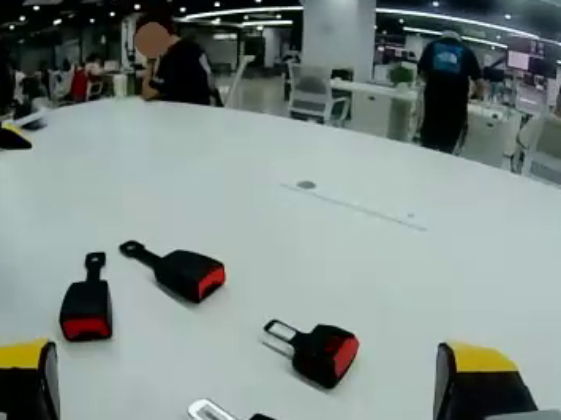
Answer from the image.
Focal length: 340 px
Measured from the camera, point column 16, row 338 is 24.3 centimetres away.
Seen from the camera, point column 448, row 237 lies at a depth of 49.7 centimetres.
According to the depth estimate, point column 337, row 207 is 57.3 centimetres from the camera.
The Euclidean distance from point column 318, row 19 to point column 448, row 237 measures 546.5 centimetres.
